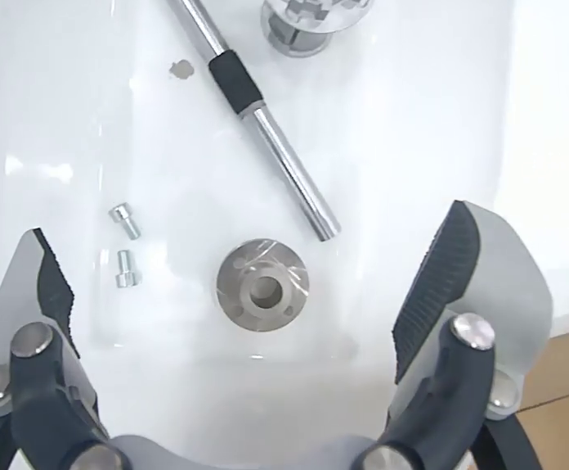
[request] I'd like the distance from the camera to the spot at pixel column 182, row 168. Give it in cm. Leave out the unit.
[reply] 23.1
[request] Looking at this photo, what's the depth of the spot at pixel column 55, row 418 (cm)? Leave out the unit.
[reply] 6.9
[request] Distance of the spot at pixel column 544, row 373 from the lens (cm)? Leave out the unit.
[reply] 23.9
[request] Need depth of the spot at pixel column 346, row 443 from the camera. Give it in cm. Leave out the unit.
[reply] 6.6
